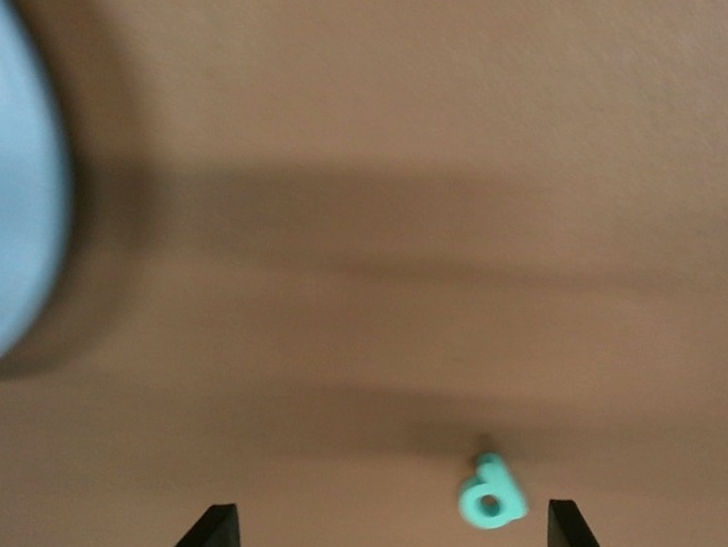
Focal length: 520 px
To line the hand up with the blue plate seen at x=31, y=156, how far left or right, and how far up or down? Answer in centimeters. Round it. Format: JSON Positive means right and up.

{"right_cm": -13, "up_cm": 12}

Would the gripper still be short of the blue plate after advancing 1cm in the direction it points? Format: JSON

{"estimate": true}

